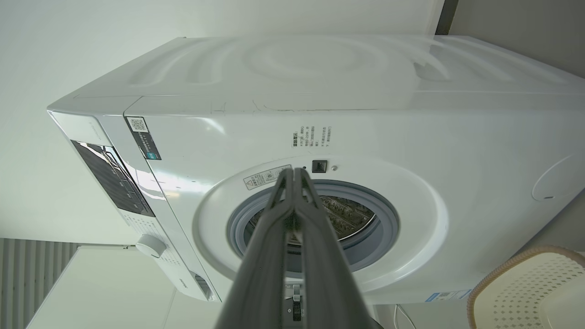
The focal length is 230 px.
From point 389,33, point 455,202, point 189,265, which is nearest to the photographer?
point 455,202

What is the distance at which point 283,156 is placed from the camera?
305 mm

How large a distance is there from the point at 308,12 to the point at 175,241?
2.440 feet

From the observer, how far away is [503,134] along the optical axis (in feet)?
0.934

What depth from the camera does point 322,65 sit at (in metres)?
0.412

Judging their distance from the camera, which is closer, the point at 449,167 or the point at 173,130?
the point at 173,130

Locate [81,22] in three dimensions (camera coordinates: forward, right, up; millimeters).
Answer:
(669, -653, 431)

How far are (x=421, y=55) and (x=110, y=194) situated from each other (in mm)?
661

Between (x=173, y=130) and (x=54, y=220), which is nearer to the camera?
(x=173, y=130)

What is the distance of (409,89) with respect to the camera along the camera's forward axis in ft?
1.026

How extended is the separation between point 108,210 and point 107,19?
96.2 centimetres

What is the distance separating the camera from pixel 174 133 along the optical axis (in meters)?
0.285

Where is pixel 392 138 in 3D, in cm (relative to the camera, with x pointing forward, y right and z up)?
(28.6, 12.8, 2.9)

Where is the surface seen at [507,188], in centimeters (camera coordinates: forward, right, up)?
(34.7, 34.2, -4.3)

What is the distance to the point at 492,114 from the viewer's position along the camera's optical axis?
268 mm

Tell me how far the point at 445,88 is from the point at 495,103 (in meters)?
0.063

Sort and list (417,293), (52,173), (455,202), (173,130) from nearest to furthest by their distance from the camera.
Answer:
(173,130)
(455,202)
(417,293)
(52,173)

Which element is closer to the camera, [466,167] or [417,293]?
[466,167]

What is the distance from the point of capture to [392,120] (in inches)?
10.69

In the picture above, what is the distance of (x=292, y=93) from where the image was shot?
304 millimetres

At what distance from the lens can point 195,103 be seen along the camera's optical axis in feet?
0.936

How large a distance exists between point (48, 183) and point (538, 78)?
1774mm

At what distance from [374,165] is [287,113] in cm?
15.9
